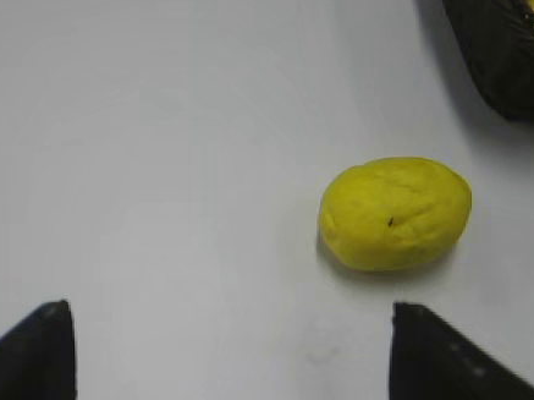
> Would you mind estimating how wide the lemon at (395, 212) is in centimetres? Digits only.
8.1
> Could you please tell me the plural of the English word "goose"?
Geese.
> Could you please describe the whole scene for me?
The view is of a plain, whitish surface with a yellow, lemon-like object lying to the right of the middle. Part of a dark object with a bit of yellow at its edge shows in the top right corner. Two blurry dark gripper fingers reach in from the bottom corners.
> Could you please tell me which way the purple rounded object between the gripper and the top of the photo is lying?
It's yellow, not purple, and lies roughly sideways.
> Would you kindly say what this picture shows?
A yellow, lemon-like object rests on a pale surface, with dark gripper fingers at the bottom and part of a dark object at the top right.
